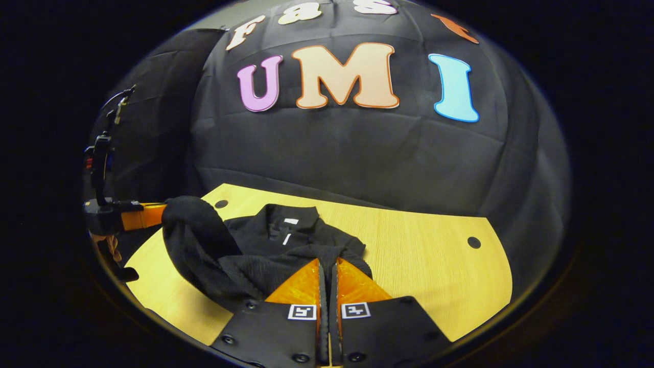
Prompt: Please tell me the depth of the spot at pixel <257, 163> as seen from the camera. Tell me briefly.
Response: Depth: 703 mm.

Prompt: Need to know if the spot at pixel <355, 285> is further from the camera than the spot at pixel <262, 153>.
Response: no

Prompt: Of the two, the spot at pixel <321, 296> and the spot at pixel <286, 74>, which one is farther back? Answer in a sentence.
Response: That would be the spot at pixel <286, 74>.

Prompt: What's the depth to the spot at pixel <308, 172>? Answer in a sentence.
Response: The camera is 631 mm from the spot at pixel <308, 172>.

